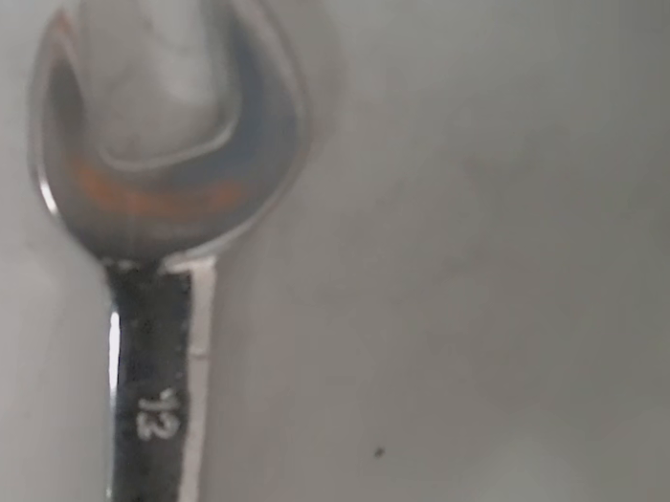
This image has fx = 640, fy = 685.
Please tell me the depth of point [325, 259] as seen from the camera. (Unit: centimeters) Digits only.
Answer:
7.4
Is a larger wrench in the frame?
Answer:
yes
What's the z-distance of point [33, 88] from the camera, in centimeters? Digits only.
Answer:
5.9
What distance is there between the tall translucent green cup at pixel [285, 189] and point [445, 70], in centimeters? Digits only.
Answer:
tall translucent green cup not found
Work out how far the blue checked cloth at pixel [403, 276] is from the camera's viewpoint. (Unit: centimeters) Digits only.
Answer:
no blue checked cloth in view
